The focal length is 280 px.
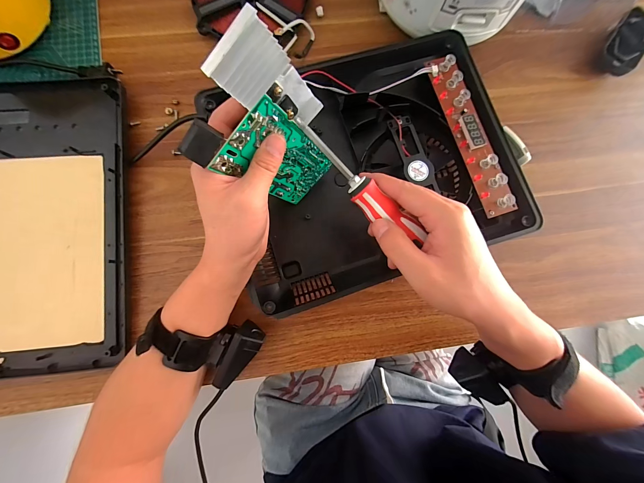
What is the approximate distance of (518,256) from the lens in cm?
36.7

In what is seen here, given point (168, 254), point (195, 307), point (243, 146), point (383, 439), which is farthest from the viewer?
point (168, 254)

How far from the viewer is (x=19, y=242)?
1.063 feet

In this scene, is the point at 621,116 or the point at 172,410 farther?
the point at 621,116

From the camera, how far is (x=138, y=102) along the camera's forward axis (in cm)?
36.4

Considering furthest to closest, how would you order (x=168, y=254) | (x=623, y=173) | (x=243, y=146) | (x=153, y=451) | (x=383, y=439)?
(x=623, y=173), (x=168, y=254), (x=383, y=439), (x=153, y=451), (x=243, y=146)

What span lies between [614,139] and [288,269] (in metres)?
0.522

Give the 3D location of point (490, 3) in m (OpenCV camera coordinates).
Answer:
(0.202, -0.284, 0.330)

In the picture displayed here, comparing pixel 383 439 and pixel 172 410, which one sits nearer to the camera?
pixel 172 410

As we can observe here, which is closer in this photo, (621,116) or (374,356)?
(374,356)

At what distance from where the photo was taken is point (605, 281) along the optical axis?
380mm

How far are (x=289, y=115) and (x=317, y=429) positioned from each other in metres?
0.425

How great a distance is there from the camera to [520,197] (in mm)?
333

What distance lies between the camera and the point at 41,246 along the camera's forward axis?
32.5 centimetres

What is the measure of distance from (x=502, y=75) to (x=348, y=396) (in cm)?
54.0

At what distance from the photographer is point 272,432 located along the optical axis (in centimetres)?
41.3

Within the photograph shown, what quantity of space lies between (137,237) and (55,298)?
111mm

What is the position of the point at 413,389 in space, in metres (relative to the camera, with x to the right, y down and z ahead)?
(0.141, 0.227, 0.426)

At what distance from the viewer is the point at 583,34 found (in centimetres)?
43.3

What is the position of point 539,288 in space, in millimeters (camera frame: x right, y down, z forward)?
(289, 63, 368)

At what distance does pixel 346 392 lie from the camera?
0.417m

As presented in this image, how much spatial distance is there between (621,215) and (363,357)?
0.413 metres

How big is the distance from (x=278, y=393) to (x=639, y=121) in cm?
70.4
